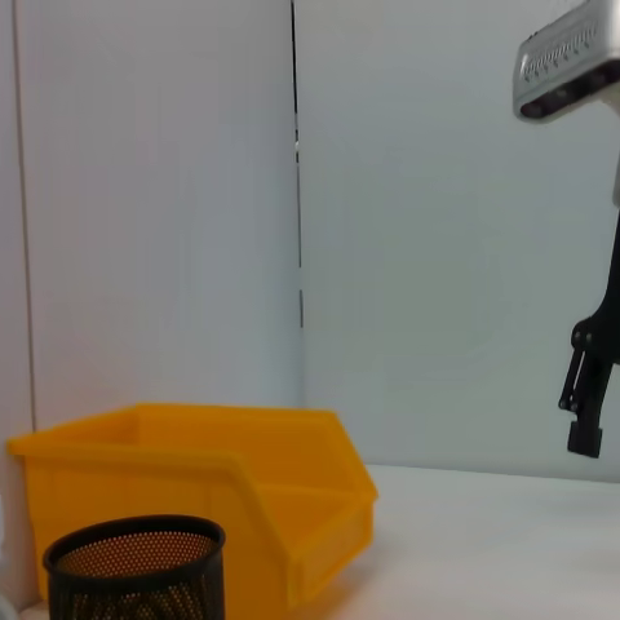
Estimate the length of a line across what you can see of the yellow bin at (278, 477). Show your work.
True size ≈ 23.6 cm
Opposite edges: (28, 503), (373, 520)
Size in pixels = sqrt((373 - 28)^2 + (520 - 503)^2) = 345 px
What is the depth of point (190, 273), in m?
0.726
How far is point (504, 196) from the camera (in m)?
0.834
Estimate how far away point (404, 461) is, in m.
0.903
